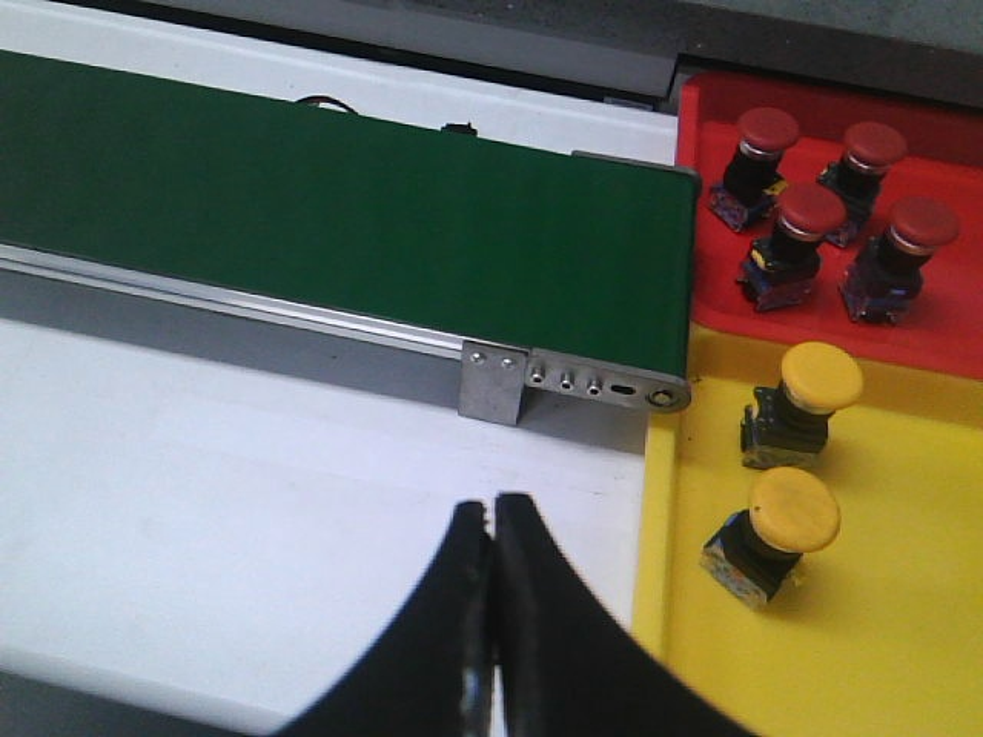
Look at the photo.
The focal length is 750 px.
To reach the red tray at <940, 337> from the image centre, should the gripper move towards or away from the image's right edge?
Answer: Towards
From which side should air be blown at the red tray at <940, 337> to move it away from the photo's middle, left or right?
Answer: Left
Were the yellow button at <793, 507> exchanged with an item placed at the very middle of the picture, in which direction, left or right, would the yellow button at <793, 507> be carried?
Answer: Left
